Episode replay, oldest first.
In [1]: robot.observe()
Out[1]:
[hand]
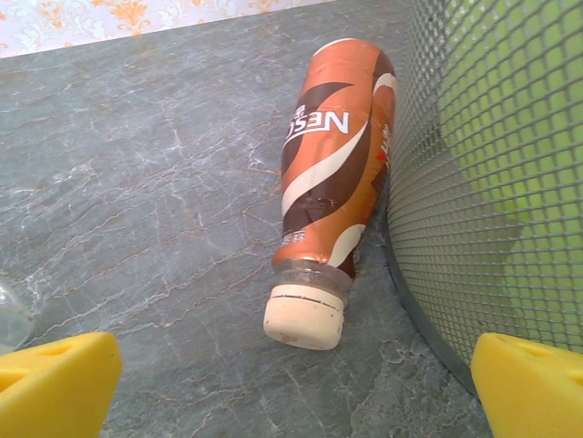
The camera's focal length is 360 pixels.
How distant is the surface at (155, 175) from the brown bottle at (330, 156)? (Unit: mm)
131mm
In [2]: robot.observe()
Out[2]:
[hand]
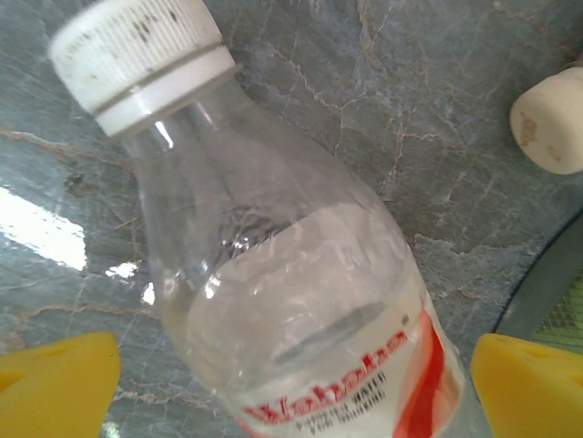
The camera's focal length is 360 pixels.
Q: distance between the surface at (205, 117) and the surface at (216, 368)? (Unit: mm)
51mm
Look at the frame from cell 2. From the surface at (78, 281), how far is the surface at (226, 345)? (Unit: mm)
73mm
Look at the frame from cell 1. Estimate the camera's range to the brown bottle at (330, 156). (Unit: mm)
162mm
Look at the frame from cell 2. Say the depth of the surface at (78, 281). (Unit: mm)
116mm
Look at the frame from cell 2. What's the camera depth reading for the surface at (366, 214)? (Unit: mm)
79mm
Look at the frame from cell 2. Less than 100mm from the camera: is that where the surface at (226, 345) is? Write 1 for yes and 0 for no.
1
